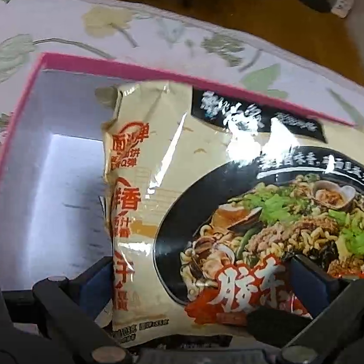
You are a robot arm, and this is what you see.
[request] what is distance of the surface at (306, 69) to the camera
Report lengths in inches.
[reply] 18.3 inches, roughly.
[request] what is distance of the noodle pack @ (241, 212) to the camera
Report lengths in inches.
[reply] 5.9 inches, roughly.
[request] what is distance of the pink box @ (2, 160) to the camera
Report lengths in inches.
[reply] 6.7 inches, roughly.
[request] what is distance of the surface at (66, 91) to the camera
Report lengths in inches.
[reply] 9.6 inches, roughly.
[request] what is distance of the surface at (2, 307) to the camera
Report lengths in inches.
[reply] 3.0 inches, roughly.
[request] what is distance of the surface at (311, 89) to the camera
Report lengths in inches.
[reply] 17.4 inches, roughly.
